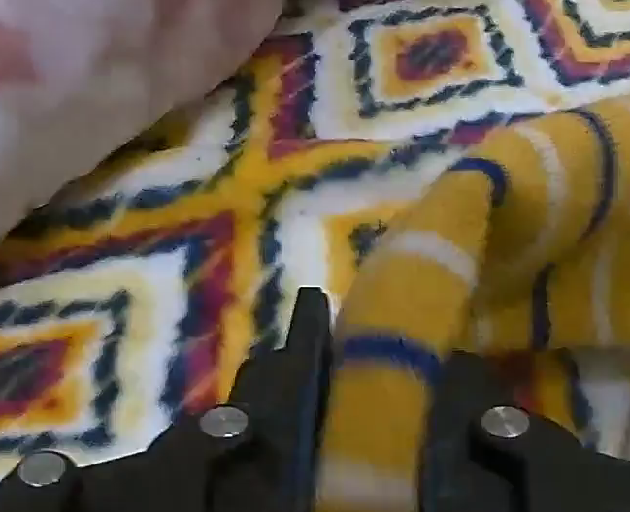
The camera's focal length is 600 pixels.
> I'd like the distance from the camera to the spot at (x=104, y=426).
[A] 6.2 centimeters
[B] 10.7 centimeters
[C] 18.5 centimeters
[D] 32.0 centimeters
C
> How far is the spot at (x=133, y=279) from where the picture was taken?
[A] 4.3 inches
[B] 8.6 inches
B
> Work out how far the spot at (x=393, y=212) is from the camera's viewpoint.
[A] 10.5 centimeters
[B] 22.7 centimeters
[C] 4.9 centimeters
B
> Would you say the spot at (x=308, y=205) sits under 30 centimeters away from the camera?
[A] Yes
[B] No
A
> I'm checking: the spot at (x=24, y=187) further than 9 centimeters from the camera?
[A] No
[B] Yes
B
